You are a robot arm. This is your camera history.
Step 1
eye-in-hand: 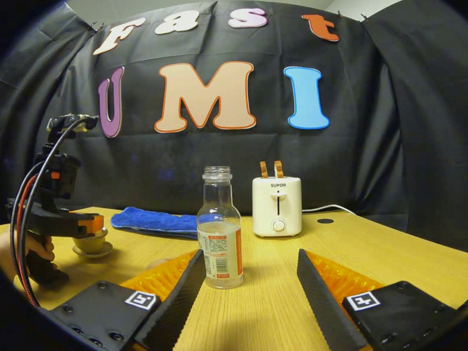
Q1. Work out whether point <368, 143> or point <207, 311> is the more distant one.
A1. point <368, 143>

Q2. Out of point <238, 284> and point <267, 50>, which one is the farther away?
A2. point <267, 50>

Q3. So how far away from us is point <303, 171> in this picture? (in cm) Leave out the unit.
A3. 66.3

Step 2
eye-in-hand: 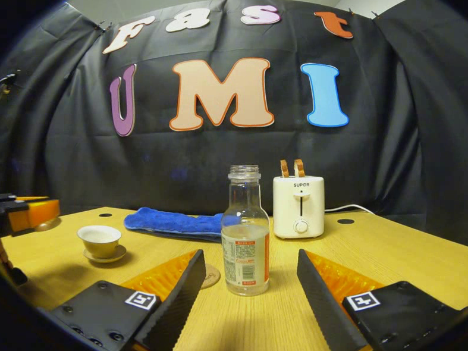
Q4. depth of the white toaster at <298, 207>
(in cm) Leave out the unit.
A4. 41.8

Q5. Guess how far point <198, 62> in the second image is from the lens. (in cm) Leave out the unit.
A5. 63.6

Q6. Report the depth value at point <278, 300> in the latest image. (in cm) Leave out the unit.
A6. 20.3

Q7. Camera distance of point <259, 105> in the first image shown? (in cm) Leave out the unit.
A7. 65.8

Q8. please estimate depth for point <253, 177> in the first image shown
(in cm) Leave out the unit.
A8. 68.6

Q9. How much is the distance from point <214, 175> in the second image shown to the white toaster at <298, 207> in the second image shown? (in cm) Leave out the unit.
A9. 35.6

